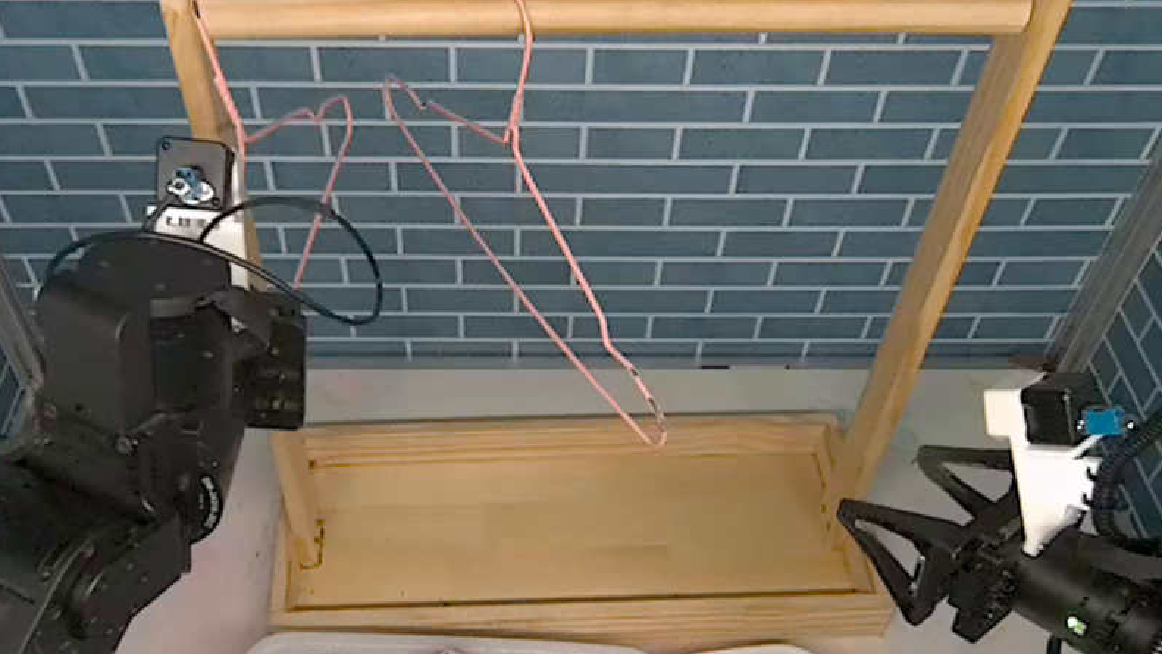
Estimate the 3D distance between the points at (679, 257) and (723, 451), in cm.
21.2
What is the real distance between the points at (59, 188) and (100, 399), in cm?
78.9
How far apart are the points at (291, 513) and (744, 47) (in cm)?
59.1
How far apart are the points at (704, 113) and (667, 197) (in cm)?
9.9
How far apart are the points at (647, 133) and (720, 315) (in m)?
0.260
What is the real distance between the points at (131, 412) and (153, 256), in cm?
6.5
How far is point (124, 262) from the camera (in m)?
0.421
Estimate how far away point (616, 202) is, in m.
1.112
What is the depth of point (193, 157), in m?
0.487
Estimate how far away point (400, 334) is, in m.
1.241
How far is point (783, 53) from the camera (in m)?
0.984
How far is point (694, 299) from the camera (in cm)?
120.9
